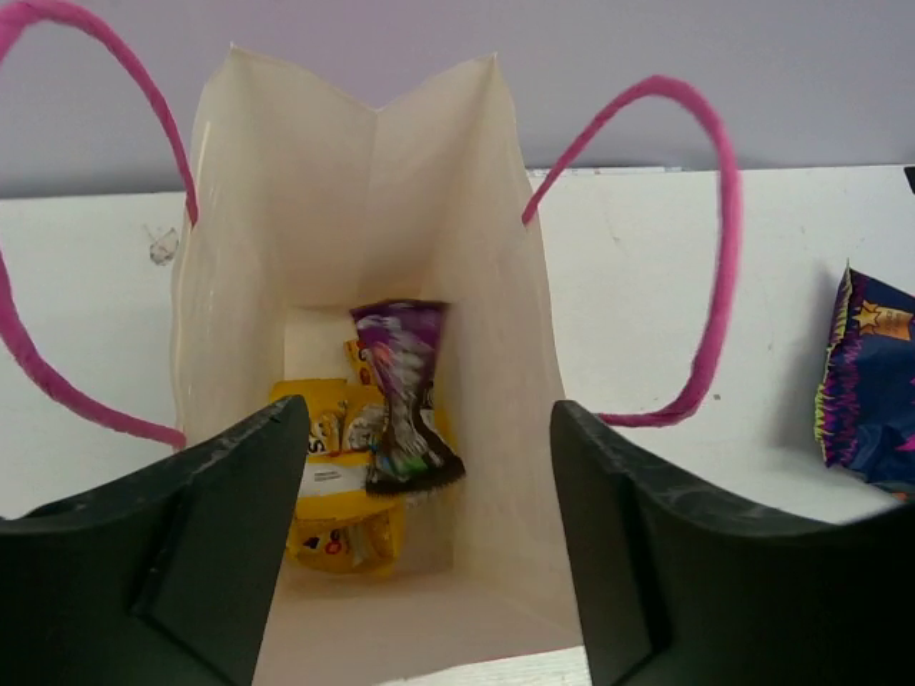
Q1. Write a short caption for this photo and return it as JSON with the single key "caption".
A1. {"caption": "A gripper above an open paper bag with snack packets inside"}

Q2. can u tell if the small dark purple candy packet at pixel [405, 393] is left or right of gripper
A2. left

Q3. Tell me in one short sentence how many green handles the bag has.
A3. The bag's two visible handles are pink, not green.

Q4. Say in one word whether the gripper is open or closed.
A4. Open

